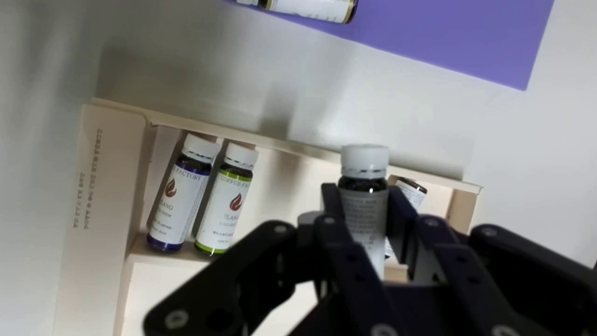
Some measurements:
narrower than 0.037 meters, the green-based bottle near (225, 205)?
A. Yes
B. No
A
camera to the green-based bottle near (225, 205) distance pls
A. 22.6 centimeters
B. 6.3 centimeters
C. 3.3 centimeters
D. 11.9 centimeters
A
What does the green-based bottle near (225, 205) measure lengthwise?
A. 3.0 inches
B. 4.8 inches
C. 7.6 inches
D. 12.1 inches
A
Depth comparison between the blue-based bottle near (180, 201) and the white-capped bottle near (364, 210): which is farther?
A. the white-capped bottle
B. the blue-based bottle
B
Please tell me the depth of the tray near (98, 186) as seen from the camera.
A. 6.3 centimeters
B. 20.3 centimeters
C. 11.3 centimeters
B
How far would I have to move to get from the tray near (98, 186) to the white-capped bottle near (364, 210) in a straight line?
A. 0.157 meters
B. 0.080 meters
A
